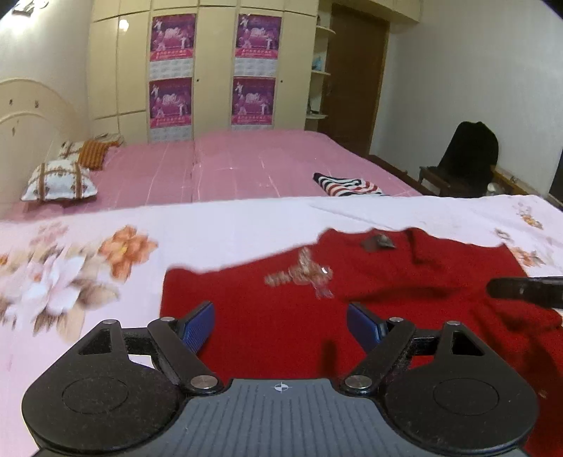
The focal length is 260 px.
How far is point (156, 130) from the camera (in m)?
2.009
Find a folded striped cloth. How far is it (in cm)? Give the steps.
Position in the image: (348, 185)
Edges: (316, 183), (383, 192)
Span in the image = √((383 − 316)² + (192 − 183)²) = 68 px
Actual span ≈ 26.9 cm
Distance from the camera = focal length × actual span / span in the image = 260 × 26.9 / 68 = 102.9 cm
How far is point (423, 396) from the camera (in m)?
0.051
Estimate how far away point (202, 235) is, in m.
0.285
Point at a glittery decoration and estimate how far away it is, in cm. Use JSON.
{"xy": [303, 274], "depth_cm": 24.2}
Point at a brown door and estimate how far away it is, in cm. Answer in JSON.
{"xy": [359, 81], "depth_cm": 263.5}
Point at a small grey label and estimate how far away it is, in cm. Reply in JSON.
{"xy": [378, 243], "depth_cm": 28.8}
